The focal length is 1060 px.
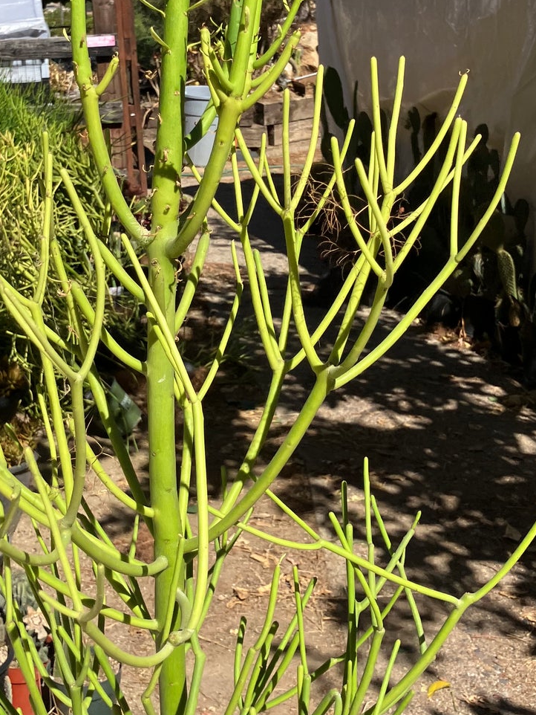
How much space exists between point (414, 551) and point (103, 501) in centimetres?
135

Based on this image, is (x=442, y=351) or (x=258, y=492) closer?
(x=258, y=492)

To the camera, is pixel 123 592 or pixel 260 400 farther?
pixel 260 400

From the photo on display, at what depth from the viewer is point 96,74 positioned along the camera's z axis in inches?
298

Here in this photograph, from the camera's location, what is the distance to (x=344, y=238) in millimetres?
7197

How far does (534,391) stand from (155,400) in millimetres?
4551

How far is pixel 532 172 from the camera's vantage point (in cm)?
576

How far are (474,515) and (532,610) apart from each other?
0.60 meters

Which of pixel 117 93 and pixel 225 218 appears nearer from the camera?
pixel 225 218

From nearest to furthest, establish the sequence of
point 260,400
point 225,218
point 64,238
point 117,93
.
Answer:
point 225,218
point 64,238
point 260,400
point 117,93

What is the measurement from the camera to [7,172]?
14.7 ft

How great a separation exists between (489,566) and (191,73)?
1149cm

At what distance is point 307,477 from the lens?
14.9ft

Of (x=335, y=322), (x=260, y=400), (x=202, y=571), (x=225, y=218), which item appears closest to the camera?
(x=202, y=571)

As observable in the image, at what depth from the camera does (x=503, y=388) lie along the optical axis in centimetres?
547

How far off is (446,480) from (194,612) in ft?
12.1

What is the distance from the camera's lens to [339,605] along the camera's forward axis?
3.72m

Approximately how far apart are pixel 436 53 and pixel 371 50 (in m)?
1.36

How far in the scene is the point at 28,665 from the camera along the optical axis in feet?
3.81

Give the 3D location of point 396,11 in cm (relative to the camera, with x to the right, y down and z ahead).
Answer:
(90, -240, 719)

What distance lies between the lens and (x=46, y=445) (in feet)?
14.1

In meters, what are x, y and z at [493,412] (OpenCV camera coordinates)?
(1.07, 0.25, 5.19)

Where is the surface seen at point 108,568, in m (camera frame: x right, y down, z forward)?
(-0.16, 0.21, 1.08)
